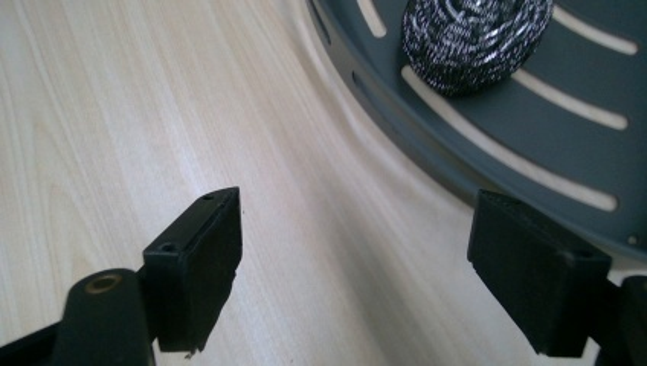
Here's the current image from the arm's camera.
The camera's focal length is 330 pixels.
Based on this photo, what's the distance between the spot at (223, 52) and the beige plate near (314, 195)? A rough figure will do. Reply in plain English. I don't see any beige plate in this image.
How far off is the scourer from whoever took this picture? A rough figure will do. Reply in plain English. The scourer sits about 132 mm away.
